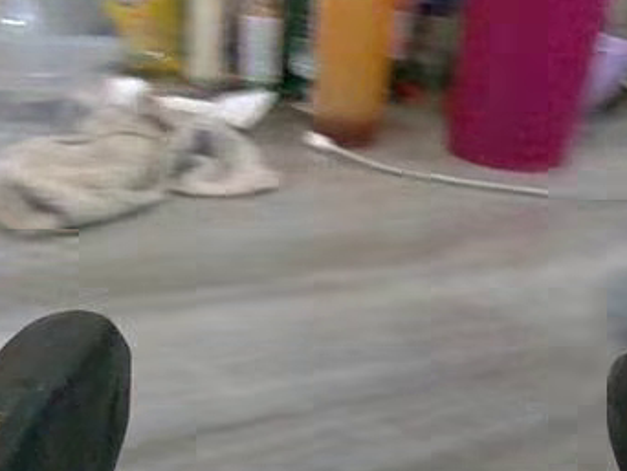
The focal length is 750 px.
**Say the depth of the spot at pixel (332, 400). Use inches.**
9.3 in

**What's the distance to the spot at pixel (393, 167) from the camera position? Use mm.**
467 mm

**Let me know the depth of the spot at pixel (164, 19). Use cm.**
60.3 cm

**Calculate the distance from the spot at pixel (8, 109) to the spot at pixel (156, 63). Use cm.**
22.2 cm

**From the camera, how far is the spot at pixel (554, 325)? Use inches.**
11.5 in

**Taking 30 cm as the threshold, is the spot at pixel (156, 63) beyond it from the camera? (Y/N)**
Y

